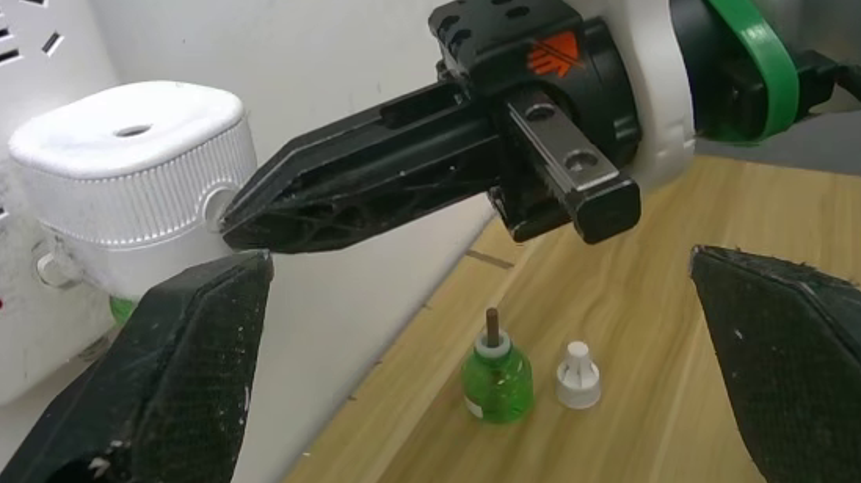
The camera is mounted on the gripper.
0.066 m of clearance, enough for the white cap?
(a) Yes
(b) No
Answer: a
What does the white cap measure lengthwise?
(a) 0.044 m
(b) 0.081 m
Answer: a
How far is the heater from the small green liquid bottle?
(a) 2.528 m
(b) 0.281 m
(c) 1.216 m
(d) 0.585 m
Answer: b
